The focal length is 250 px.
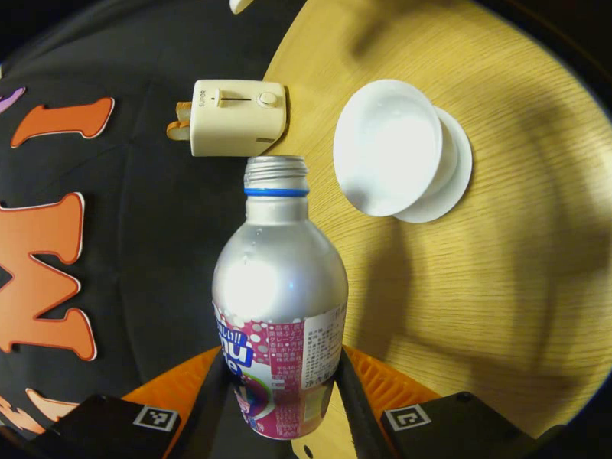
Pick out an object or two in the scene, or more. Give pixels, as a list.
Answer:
- tipped water bottle (279, 294)
- open teacup (389, 148)

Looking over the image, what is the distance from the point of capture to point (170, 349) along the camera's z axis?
35.4cm

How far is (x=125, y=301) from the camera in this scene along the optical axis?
0.346 metres

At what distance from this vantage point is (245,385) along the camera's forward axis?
91mm

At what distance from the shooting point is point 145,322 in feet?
1.149

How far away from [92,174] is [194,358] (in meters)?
0.465

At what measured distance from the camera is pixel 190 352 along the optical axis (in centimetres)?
37.3

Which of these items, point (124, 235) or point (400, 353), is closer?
point (400, 353)

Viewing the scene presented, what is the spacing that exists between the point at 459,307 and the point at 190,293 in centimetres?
44.8

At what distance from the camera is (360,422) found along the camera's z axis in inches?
2.50

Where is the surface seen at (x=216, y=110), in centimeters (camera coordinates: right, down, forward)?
(-12.6, -20.6, 31.0)

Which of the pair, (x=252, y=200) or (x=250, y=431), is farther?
(x=250, y=431)

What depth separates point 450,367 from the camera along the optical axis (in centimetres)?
11.3

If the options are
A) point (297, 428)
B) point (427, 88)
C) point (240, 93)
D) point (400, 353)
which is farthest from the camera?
point (240, 93)

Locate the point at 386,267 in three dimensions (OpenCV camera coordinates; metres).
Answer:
(0.063, 0.032, 0.181)

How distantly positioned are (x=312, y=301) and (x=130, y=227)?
44.2cm

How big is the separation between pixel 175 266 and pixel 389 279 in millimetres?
395

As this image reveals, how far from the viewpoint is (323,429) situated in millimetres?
263
